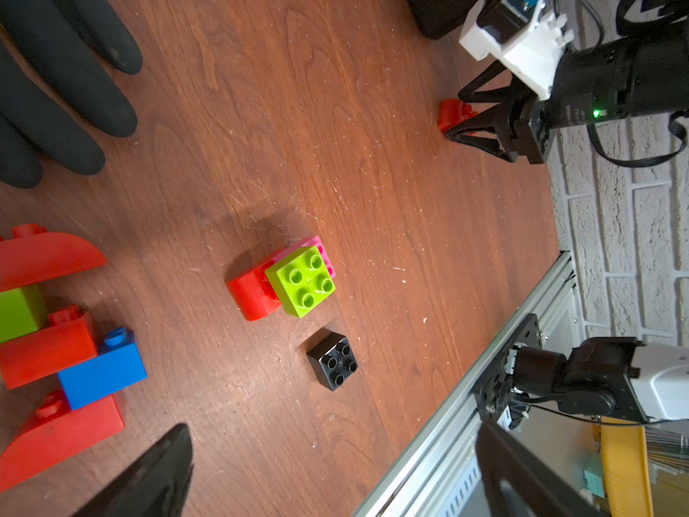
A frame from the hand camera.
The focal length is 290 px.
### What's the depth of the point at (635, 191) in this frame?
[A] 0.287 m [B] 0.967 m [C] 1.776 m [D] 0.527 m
D

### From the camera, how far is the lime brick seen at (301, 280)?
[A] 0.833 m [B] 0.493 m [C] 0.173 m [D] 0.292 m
C

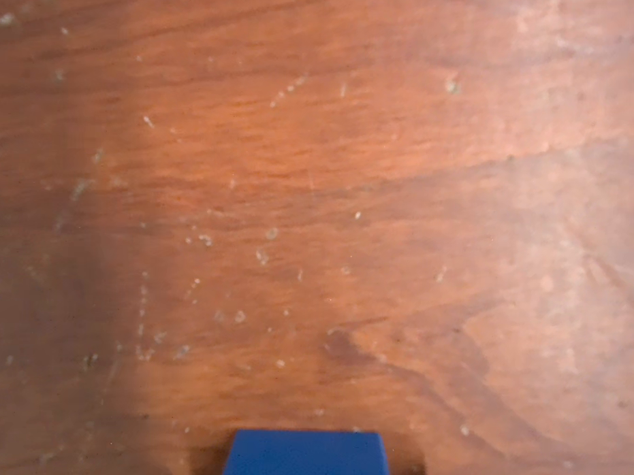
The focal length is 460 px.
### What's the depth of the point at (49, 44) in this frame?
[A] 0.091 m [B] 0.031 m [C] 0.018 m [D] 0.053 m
A

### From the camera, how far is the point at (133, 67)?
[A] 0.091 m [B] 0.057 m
A

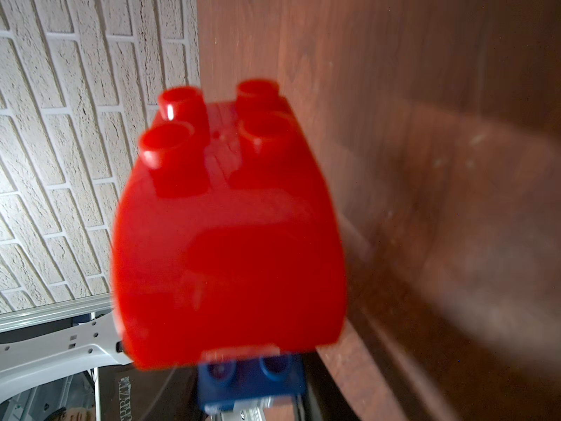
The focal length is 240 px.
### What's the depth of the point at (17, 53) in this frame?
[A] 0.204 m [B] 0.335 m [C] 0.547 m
B

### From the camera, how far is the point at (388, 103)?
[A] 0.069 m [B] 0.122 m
A

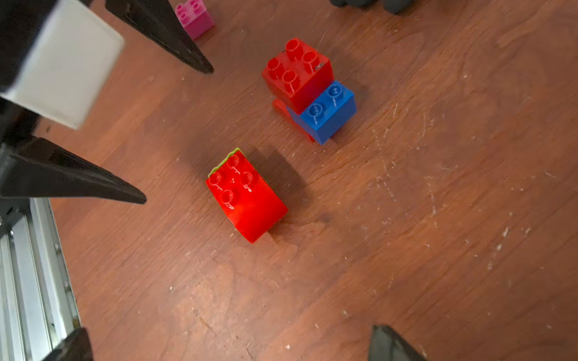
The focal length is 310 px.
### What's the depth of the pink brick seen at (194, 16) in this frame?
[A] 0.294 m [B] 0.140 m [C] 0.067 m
A

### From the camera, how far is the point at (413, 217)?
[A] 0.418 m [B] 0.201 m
B

